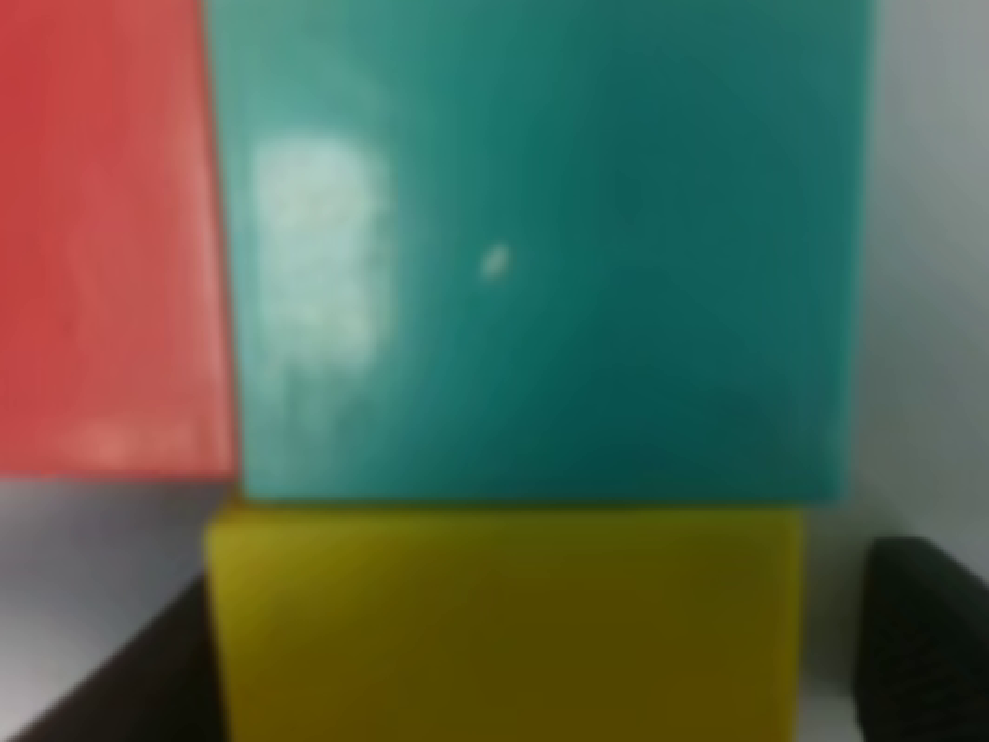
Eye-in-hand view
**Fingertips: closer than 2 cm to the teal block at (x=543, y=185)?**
Nope

